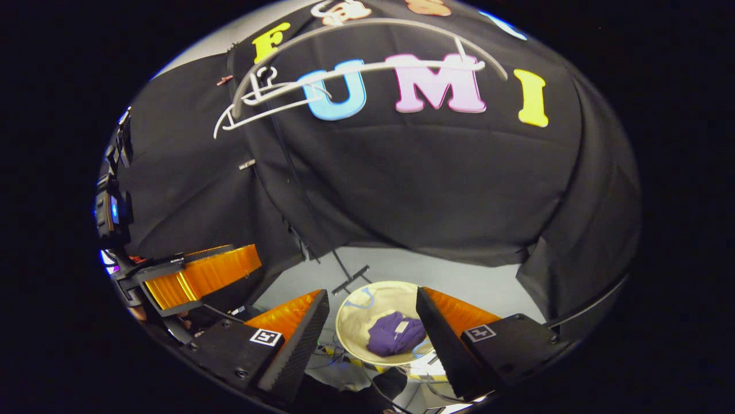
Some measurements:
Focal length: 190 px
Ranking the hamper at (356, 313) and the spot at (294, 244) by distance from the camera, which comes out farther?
the spot at (294, 244)
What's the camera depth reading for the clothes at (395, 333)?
0.572m
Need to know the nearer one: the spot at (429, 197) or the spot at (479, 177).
the spot at (479, 177)
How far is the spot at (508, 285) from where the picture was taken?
0.796m
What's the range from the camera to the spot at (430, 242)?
1.038m
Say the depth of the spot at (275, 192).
1.012m
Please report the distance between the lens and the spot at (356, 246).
1.337m
